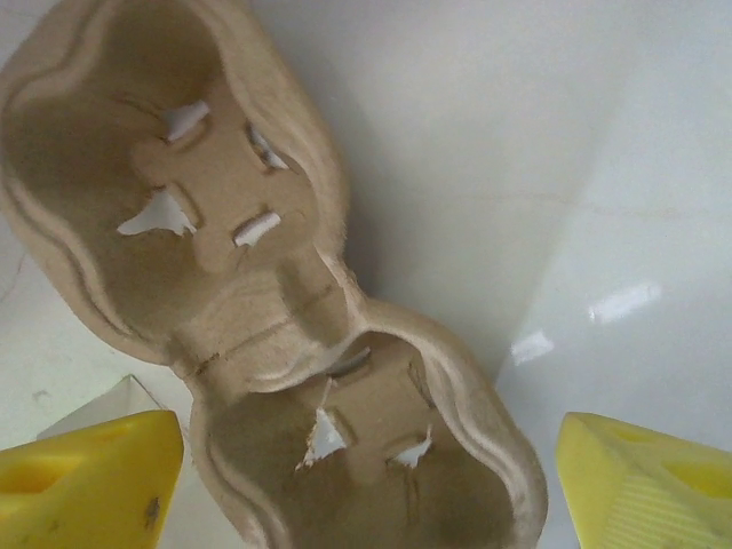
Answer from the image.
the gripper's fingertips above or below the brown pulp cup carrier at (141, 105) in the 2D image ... Below.
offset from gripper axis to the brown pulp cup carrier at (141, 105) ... Left: 7.6 centimetres, up: 5.6 centimetres.
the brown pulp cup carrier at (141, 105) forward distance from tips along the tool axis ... 8.9 centimetres.
